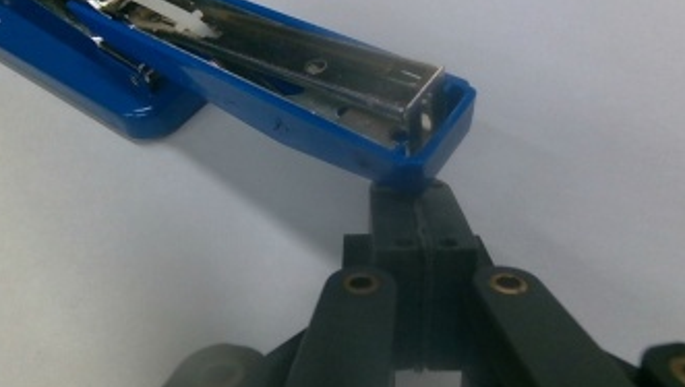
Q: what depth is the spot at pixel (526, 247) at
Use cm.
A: It's about 11.8 cm away.
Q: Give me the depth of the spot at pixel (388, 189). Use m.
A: About 0.089 m.
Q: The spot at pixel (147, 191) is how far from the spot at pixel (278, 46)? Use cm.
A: It's about 6.2 cm.
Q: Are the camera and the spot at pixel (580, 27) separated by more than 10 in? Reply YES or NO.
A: NO.
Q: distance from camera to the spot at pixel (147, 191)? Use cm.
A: Roughly 13.2 cm from the viewpoint.
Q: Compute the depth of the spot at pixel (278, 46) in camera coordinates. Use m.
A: Around 0.098 m.
